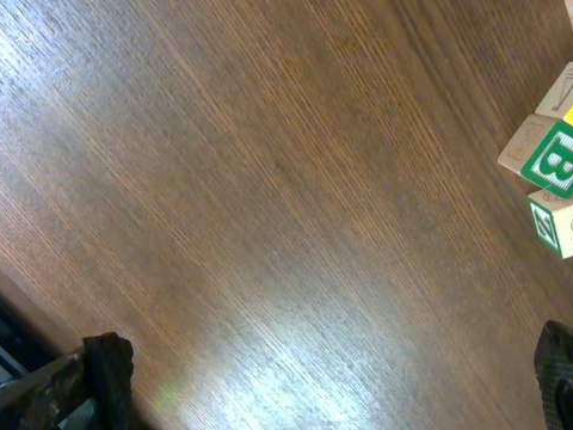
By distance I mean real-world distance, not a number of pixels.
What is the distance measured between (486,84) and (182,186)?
18.3cm

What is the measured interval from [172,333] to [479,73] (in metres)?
0.26

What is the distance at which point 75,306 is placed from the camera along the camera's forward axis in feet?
0.94

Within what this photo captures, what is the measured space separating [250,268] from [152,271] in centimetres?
6.7

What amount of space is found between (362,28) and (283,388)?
245 millimetres

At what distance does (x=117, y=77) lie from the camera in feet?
0.74

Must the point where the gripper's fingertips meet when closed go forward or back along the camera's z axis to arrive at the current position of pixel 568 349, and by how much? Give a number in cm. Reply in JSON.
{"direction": "back", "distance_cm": 2.4}

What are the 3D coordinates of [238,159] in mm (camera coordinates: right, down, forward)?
(-28, -33, 232)

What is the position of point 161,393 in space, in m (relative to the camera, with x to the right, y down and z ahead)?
(-0.094, 0.136, 0.303)

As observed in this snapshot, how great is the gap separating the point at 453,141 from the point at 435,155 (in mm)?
12

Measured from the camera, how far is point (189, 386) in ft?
0.97

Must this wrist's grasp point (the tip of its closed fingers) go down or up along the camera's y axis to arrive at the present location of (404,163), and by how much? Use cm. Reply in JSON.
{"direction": "up", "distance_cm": 6.4}

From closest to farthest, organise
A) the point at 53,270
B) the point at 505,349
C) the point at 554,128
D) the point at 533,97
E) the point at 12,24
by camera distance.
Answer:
1. the point at 554,128
2. the point at 533,97
3. the point at 12,24
4. the point at 505,349
5. the point at 53,270

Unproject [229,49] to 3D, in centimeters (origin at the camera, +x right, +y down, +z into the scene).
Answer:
(-3.0, -8.9, 21.2)

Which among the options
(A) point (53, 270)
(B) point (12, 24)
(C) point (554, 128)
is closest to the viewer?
(C) point (554, 128)

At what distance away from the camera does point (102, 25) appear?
21.8 centimetres

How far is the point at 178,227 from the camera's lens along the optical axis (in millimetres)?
253

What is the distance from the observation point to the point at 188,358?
288 millimetres

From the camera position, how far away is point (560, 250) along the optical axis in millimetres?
191

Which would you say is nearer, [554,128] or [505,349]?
[554,128]

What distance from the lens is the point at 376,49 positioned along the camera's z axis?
20.1 centimetres

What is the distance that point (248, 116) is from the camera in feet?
0.73

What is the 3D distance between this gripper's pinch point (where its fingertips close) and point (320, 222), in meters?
0.15

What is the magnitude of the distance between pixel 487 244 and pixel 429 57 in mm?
115

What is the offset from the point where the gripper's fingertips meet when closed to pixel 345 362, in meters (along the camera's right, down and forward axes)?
(0.034, 0.070, 0.175)

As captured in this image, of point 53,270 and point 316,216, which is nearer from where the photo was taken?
point 316,216

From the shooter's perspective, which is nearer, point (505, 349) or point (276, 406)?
point (505, 349)
